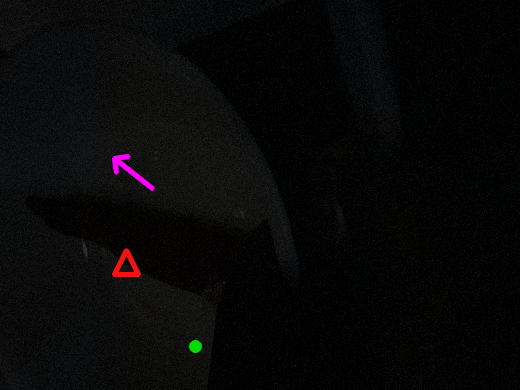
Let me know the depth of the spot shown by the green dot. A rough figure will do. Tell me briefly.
Roughly 15 cm.
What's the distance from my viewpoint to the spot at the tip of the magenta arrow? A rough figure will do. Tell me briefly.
About 14 cm from the camera.
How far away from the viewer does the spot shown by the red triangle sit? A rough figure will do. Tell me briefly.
Around 13 cm.
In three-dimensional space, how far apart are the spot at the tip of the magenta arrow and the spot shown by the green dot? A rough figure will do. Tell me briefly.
9 cm
